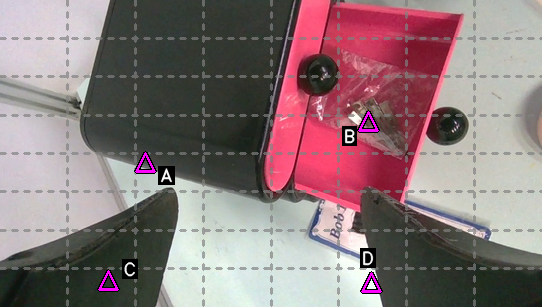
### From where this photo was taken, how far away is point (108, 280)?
8.6 centimetres

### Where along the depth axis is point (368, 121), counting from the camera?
28.3 centimetres

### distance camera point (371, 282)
33.6 centimetres

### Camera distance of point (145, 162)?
26.4 centimetres

